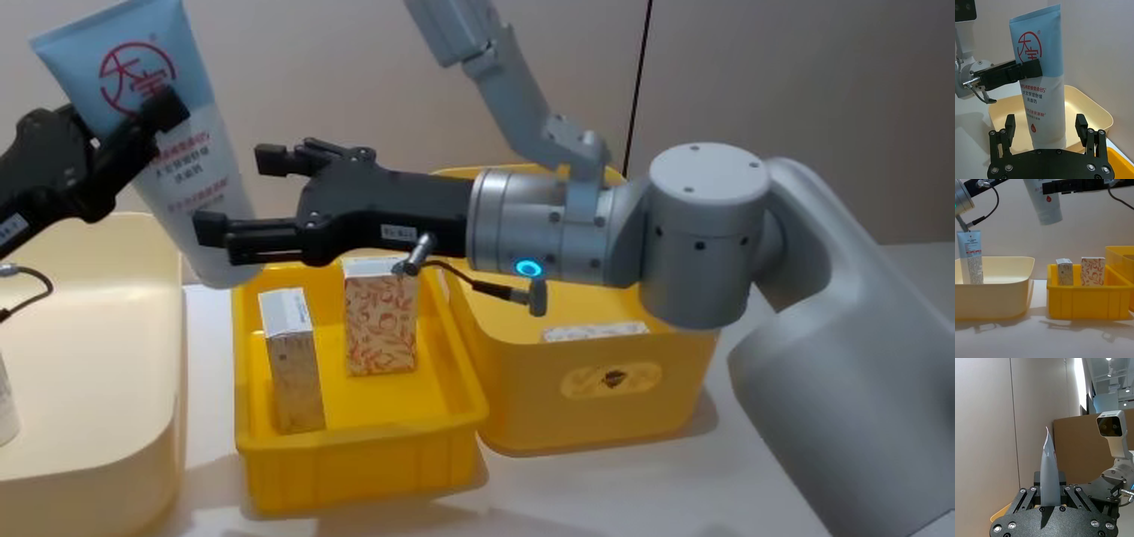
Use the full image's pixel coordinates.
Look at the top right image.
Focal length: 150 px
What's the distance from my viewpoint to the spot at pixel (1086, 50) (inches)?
I'd estimate 20.6 in.

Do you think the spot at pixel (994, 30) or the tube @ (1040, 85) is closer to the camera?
The tube @ (1040, 85) is in front.

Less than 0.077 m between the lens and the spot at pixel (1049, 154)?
No.

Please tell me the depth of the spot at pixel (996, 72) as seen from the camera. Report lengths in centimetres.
It's 16.6 cm away.

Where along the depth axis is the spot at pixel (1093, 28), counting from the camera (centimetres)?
That's 48.0 cm.

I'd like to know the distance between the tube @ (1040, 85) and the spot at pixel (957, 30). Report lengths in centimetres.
Around 18.0 cm, point to point.

